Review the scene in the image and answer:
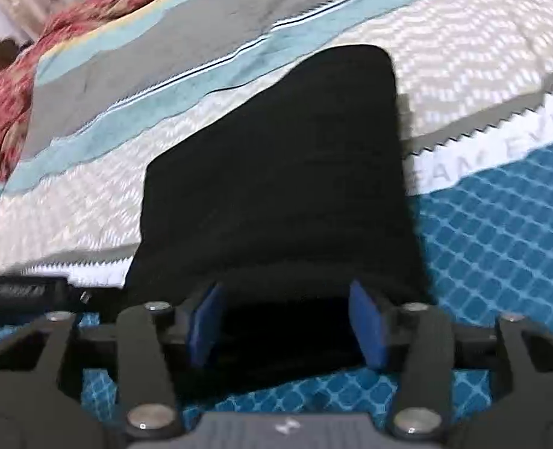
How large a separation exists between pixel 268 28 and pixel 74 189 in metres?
0.43

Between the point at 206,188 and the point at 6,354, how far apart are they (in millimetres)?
224

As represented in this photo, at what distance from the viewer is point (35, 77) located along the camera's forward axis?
1.08 meters

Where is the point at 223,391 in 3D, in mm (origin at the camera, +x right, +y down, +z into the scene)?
(-33, 103, 262)

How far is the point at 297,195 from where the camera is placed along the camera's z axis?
0.24m

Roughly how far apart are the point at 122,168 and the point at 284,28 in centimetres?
33.2

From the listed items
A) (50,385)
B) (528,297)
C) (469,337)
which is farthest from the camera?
(528,297)

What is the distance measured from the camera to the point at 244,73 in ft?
2.15

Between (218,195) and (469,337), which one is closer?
(469,337)

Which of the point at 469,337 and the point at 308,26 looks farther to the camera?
the point at 308,26

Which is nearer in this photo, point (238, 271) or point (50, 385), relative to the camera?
point (50, 385)

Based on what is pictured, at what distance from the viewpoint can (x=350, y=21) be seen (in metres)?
0.57

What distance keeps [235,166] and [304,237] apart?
9.5 cm

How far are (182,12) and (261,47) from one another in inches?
11.86

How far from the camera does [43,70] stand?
1.08 meters

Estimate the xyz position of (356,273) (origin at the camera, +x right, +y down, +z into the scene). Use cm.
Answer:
(3.3, 2.1, 18.7)

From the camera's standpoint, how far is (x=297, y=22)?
24.90 inches

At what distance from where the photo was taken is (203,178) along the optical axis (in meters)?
0.30

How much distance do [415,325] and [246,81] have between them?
60.5 centimetres

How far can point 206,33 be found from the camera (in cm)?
75.9

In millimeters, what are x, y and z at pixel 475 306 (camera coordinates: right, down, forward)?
(100, 43, 210)

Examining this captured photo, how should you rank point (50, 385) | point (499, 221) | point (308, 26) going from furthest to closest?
point (308, 26), point (499, 221), point (50, 385)

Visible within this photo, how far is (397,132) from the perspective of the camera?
28.6cm
